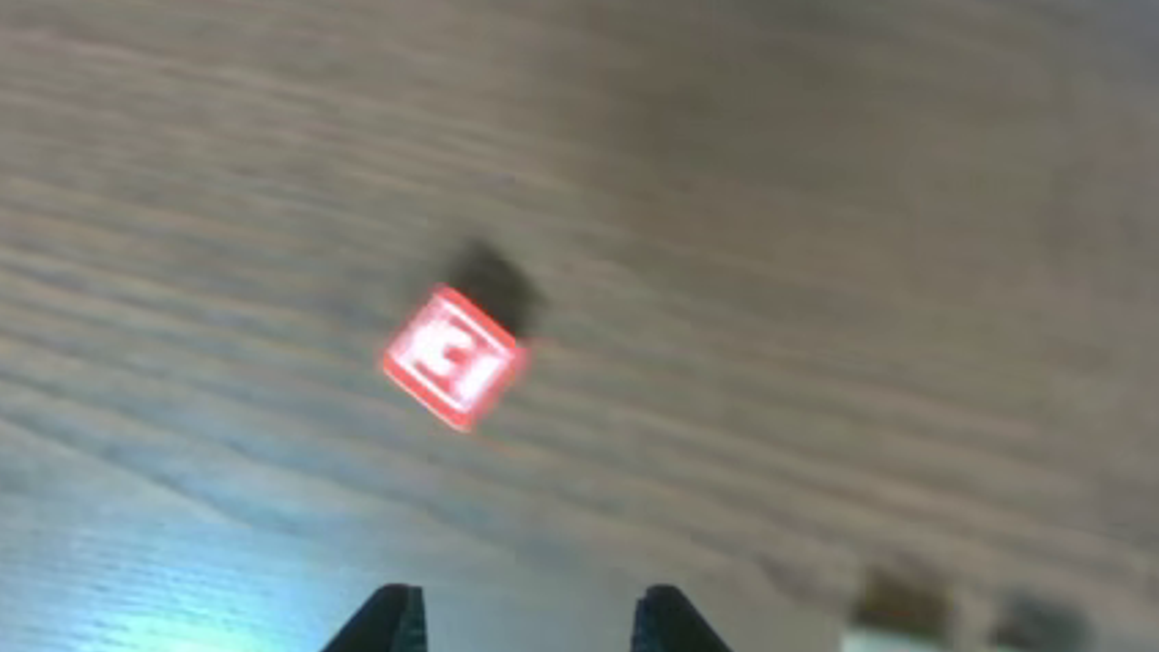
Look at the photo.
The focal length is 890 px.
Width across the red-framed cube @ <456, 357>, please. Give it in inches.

1.2 in.

